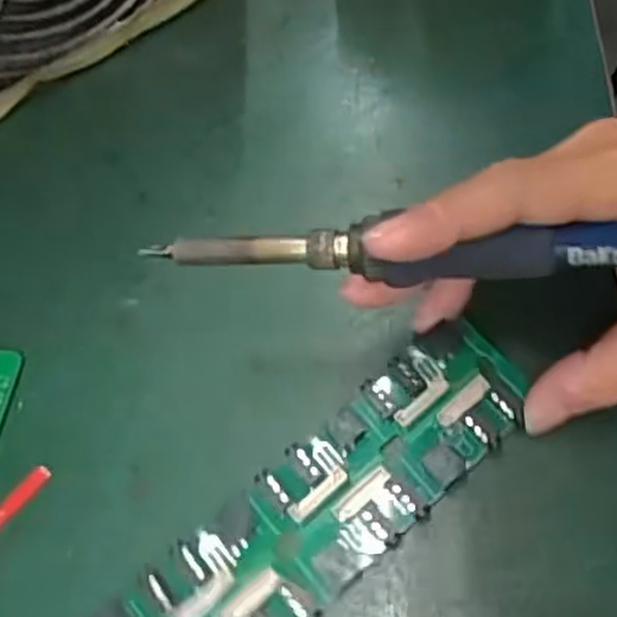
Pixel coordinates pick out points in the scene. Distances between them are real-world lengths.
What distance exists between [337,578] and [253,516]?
0.111 ft

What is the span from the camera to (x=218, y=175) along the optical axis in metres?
0.324

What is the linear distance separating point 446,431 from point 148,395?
0.338 ft

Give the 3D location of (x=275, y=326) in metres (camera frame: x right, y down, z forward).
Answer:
(-0.010, 0.005, 0.291)

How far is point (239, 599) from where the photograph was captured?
254 mm

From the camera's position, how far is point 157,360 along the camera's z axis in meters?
0.295

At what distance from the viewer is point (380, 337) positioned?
0.916 ft

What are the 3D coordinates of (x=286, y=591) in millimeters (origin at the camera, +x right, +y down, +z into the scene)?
(-4, 83, 251)

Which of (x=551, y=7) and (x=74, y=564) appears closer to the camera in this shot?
(x=74, y=564)

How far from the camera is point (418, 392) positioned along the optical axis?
10.57 inches

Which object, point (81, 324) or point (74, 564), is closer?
point (74, 564)

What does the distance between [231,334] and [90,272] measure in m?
0.061

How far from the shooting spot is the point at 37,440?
290mm

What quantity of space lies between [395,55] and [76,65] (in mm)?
133

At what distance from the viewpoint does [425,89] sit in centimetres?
32.7

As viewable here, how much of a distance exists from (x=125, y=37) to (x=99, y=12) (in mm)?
18

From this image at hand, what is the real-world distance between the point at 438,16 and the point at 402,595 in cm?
23.7

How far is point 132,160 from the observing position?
0.330 m

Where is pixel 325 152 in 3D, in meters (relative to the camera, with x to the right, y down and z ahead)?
(0.008, -0.064, 0.320)

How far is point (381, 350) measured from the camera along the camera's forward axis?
0.909ft
